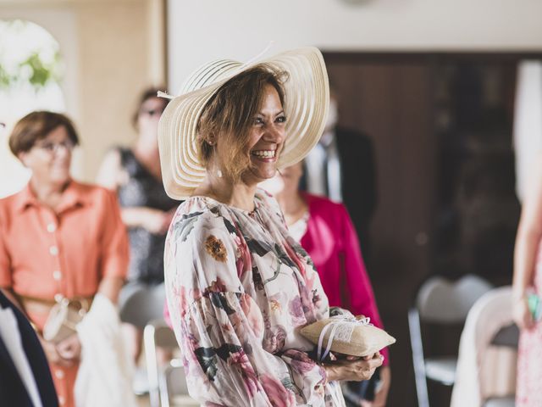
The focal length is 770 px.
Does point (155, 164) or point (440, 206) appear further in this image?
point (440, 206)

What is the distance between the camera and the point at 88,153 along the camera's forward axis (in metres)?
5.51

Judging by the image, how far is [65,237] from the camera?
3057mm

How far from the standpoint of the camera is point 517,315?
9.41ft

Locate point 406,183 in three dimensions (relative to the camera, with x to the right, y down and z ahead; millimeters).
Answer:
(876, -128, 4945)

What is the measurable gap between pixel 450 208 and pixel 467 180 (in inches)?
8.4

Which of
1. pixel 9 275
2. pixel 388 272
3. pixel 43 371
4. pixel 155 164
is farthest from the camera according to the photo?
pixel 388 272

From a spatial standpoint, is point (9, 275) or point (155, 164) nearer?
point (9, 275)

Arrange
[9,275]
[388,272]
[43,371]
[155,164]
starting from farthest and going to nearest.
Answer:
[388,272] > [155,164] > [9,275] > [43,371]

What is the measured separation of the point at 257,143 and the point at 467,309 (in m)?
2.67

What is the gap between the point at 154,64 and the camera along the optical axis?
4.70 m

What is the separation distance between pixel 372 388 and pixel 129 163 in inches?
82.2

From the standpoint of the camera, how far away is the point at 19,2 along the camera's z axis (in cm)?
568

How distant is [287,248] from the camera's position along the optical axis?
1.84 meters

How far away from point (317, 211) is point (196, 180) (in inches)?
33.5

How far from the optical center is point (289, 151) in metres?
2.16

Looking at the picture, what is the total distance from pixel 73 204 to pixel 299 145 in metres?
1.30

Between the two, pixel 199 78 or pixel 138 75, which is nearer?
pixel 199 78

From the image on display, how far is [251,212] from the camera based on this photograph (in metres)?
1.81

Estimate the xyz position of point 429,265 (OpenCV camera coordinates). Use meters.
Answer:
(1.02, 0.40, 4.92)

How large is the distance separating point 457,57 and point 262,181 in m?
3.44

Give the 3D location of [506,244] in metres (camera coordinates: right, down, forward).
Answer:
(1.53, 0.27, 5.01)

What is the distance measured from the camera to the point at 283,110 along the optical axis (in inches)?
72.2
